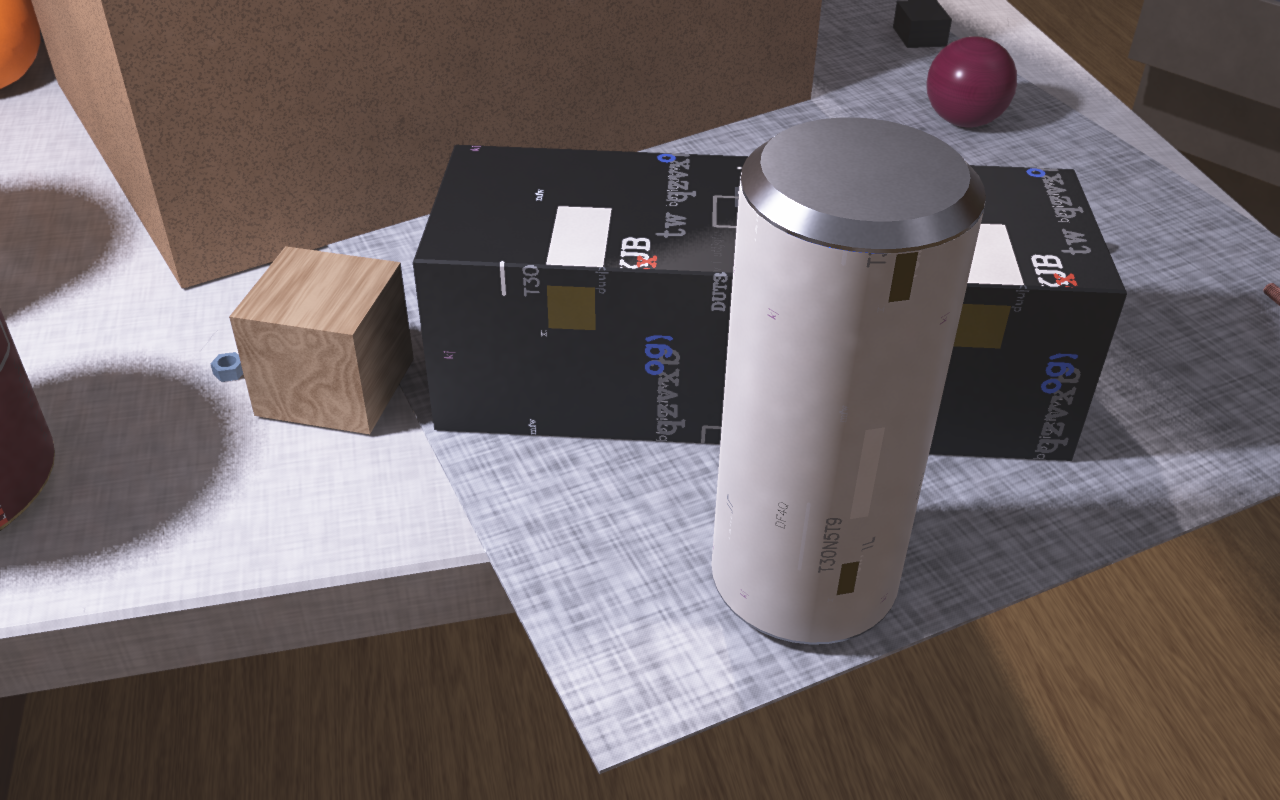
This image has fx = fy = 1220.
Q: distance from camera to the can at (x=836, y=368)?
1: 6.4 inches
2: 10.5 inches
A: 2: 10.5 inches
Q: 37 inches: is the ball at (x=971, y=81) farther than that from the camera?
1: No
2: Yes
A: 1: No
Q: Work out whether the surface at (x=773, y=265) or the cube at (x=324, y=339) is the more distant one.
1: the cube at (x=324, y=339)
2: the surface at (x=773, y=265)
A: 1: the cube at (x=324, y=339)
